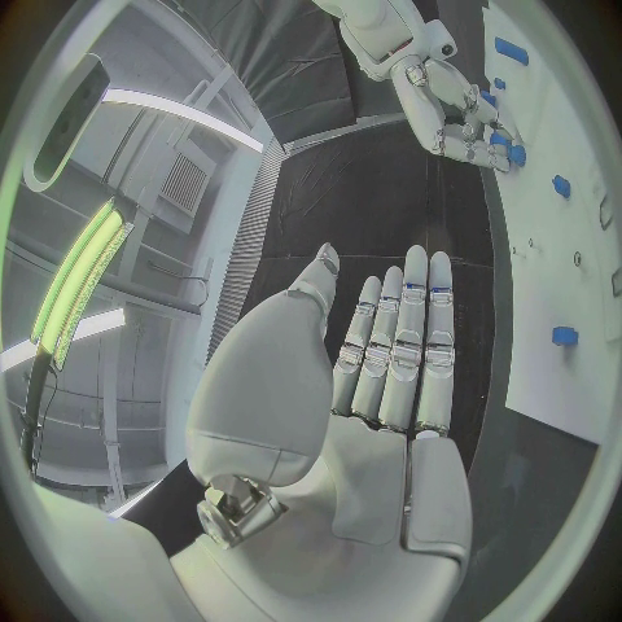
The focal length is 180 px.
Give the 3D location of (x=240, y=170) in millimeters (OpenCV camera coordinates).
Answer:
(-941, -1460, 1859)

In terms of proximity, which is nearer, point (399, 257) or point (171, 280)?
point (399, 257)

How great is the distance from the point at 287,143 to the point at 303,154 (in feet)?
0.750

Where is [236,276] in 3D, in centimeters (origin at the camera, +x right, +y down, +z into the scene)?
(-67.1, -25.4, 142.5)

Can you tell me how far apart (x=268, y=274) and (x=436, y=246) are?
0.997 metres

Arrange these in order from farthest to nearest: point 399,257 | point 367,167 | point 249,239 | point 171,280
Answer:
point 171,280 → point 249,239 → point 367,167 → point 399,257

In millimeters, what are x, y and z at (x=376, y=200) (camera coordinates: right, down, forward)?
(328, -478, 826)

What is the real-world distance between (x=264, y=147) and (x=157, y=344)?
2.324 meters

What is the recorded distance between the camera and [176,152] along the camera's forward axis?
141.4 centimetres

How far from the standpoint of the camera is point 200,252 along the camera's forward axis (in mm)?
1906

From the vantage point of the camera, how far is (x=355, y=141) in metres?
0.973

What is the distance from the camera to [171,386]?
1.675 meters

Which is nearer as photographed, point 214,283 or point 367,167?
point 367,167

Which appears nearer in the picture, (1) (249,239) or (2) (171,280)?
(1) (249,239)

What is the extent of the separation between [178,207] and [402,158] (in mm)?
2400

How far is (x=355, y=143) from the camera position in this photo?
97.0 centimetres

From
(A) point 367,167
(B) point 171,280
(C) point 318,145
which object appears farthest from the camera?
(B) point 171,280

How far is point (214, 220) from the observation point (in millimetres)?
1886

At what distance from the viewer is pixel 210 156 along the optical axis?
190.0 centimetres

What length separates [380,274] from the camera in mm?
764

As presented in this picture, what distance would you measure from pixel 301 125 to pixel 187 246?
6.418ft

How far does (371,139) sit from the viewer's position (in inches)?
35.96

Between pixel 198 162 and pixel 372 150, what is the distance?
220.2 centimetres
